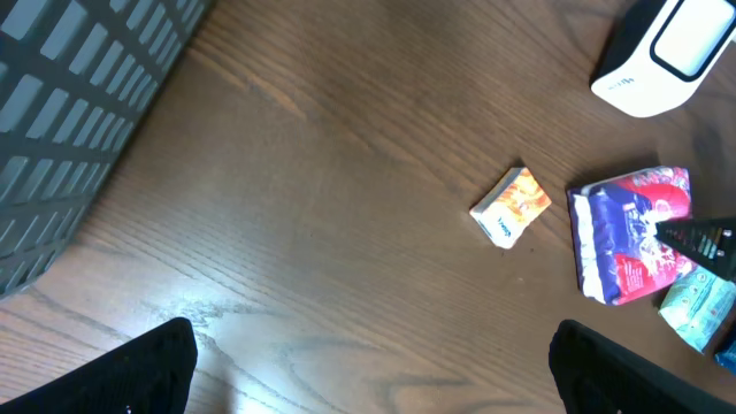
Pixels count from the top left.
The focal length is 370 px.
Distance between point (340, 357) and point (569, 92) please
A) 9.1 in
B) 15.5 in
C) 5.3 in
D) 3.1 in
B
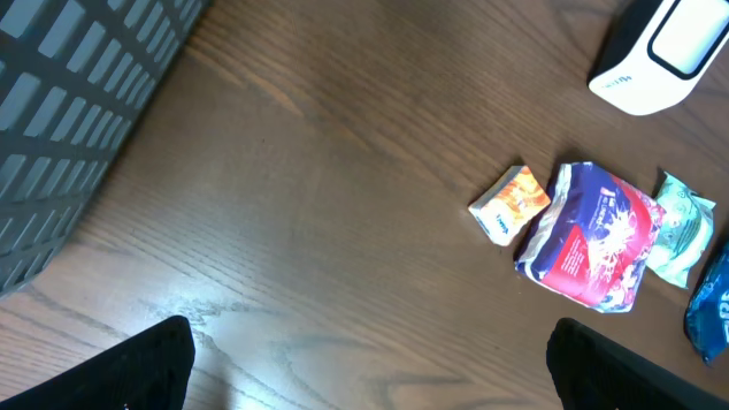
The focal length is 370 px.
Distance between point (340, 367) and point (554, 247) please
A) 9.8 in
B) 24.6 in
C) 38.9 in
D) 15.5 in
A
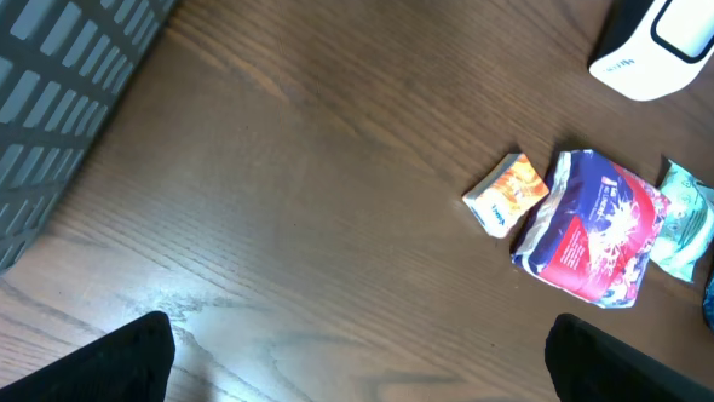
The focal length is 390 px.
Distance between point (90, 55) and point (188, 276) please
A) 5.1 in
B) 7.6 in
B
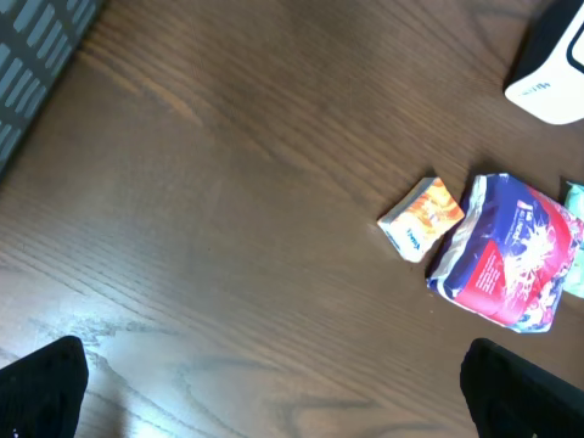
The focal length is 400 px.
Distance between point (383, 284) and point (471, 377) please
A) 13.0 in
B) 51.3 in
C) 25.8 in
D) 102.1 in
A
